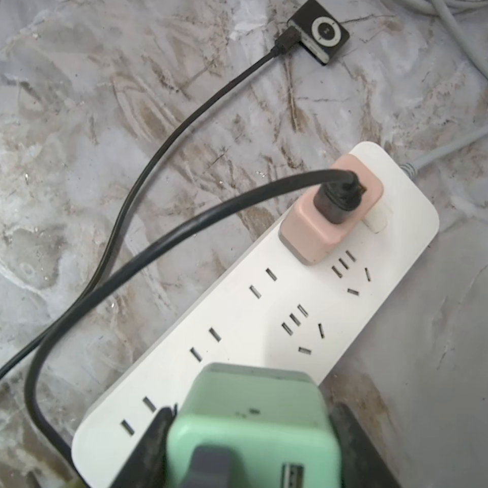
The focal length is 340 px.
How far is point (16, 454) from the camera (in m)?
0.170
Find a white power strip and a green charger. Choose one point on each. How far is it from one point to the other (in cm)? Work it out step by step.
White power strip: at (282, 314), depth ≈ 18.3 cm
Green charger: at (251, 448), depth ≈ 7.4 cm
Gap in the image plane ≈ 1.6 cm
Depth gap = 18.3 − 7.4 = 10.9 cm
Distance = √(gap in the image plane² + depth gap²) = √(1.6² + 10.9²) = 11.0 cm
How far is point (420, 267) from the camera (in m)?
0.239
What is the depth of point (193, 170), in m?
0.220
